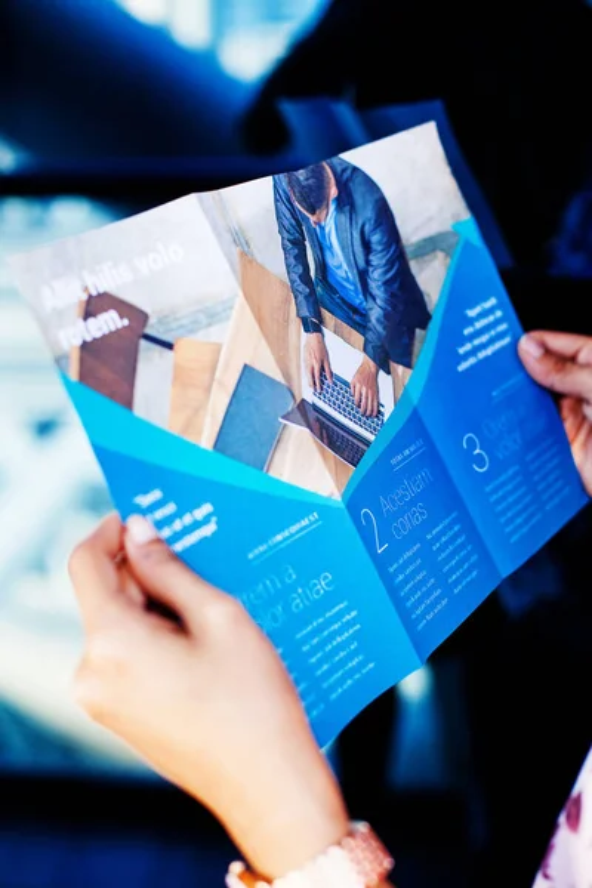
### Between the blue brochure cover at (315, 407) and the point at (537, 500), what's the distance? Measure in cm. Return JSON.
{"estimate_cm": 16.7}

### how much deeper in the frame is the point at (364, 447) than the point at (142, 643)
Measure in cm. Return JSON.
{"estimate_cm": 8.6}

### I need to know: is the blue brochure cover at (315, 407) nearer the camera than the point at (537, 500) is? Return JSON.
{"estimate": true}

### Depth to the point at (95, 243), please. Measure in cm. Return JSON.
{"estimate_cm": 46.0}

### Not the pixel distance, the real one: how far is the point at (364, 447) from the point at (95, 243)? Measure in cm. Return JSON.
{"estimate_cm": 16.4}

